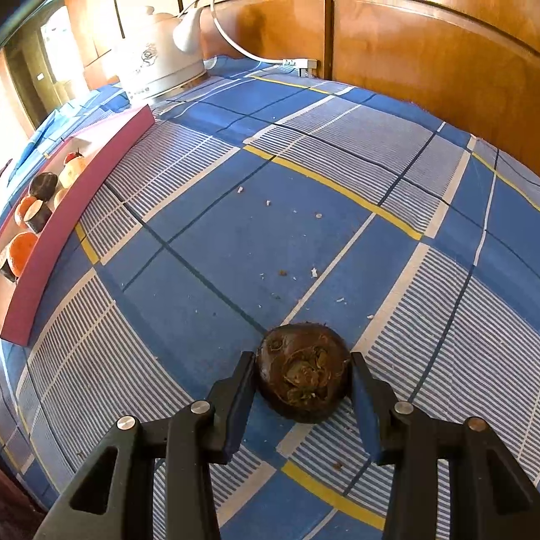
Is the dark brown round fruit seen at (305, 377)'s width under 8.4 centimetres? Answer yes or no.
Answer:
Yes.
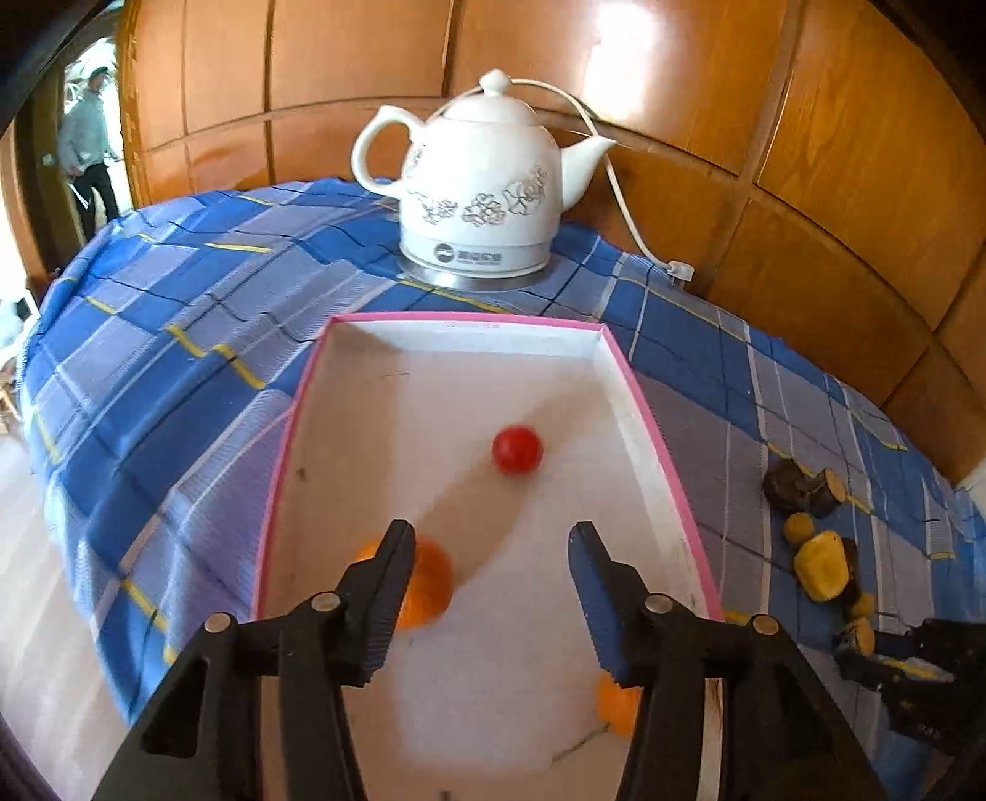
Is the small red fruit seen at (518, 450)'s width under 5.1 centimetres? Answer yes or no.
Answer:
Yes.
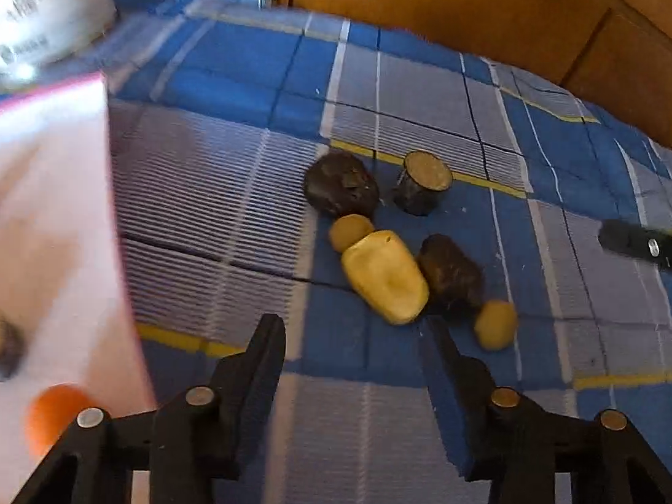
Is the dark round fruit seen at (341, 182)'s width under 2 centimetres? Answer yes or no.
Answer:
No.
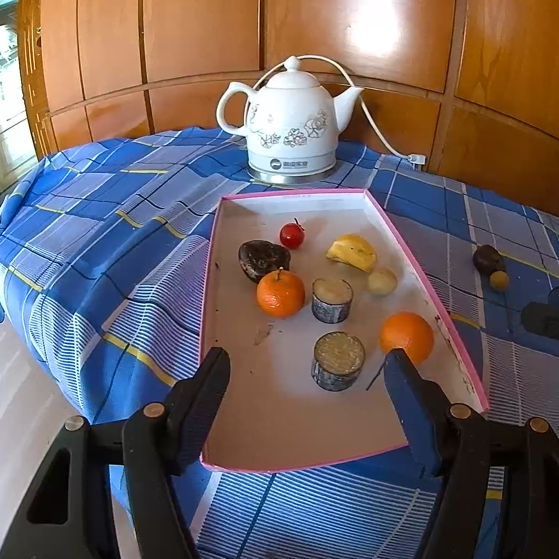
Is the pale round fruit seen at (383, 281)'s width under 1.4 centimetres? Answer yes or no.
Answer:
No.
